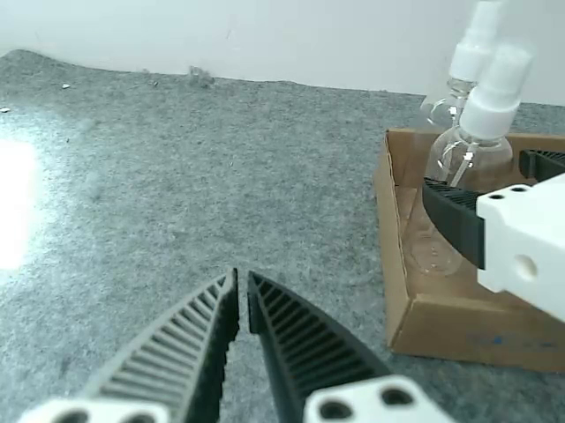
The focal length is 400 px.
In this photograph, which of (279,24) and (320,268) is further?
(279,24)

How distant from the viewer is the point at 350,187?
324 mm

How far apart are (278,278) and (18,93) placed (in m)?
0.38

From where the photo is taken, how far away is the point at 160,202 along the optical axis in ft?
1.03

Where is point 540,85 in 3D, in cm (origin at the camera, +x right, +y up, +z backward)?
(26.5, 13.1, -40.6)

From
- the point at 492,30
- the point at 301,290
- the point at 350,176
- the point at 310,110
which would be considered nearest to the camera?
the point at 492,30

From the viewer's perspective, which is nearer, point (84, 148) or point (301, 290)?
point (301, 290)

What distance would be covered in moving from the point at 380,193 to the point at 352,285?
0.08 meters

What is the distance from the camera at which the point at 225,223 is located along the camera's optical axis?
295 mm

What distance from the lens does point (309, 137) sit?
0.38 metres

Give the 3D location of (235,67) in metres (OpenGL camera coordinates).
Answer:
(-0.052, 0.167, -0.452)

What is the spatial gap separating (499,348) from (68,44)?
0.53 meters

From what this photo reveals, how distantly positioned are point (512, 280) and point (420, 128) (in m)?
0.13

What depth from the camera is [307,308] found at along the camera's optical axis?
0.11m

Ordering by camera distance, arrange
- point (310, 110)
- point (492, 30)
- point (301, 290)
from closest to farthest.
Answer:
point (492, 30) < point (301, 290) < point (310, 110)

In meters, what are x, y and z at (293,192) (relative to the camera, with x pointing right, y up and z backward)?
(0.010, 0.018, -0.320)

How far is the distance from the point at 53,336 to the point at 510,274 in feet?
0.78

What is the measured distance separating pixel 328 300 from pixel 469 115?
0.13 m

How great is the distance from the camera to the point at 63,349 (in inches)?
8.90

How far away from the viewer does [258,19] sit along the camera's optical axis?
1.352 feet

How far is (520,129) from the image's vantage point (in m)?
0.39

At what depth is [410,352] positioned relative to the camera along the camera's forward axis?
216 millimetres

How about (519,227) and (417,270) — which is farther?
(417,270)
